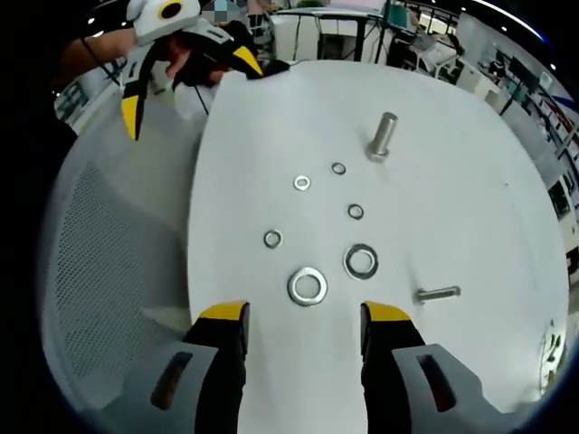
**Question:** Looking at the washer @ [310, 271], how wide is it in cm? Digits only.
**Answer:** 3.5

